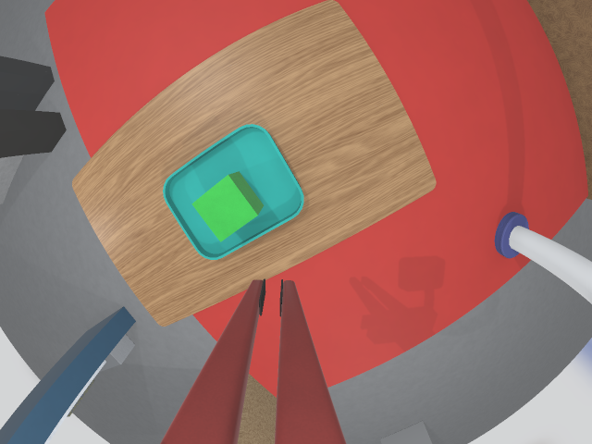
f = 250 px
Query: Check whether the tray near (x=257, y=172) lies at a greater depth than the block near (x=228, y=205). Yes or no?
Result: Yes
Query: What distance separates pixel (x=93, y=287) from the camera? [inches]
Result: 49.8 in
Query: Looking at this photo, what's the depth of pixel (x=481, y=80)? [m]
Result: 0.302 m
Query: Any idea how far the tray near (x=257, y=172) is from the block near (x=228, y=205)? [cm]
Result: 7.4 cm
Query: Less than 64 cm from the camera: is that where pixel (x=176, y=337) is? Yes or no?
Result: No
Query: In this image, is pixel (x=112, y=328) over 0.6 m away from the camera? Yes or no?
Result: Yes
